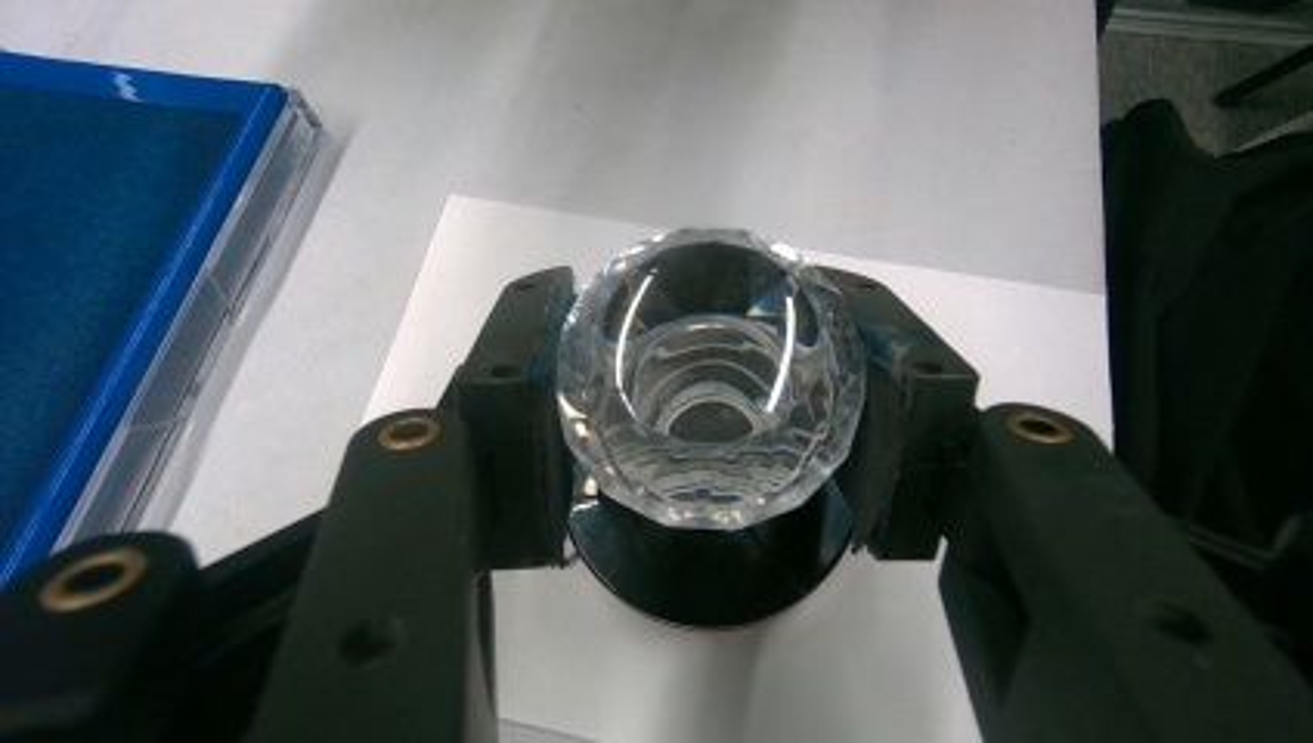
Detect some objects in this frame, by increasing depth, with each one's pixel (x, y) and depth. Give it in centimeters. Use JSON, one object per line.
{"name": "black round disc", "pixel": [679, 577], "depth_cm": 11.3}
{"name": "white paper sheet", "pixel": [871, 654], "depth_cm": 11.8}
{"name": "blue plastic box", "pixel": [140, 208], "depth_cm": 14.7}
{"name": "black fabric bag", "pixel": [1209, 258], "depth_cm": 20.5}

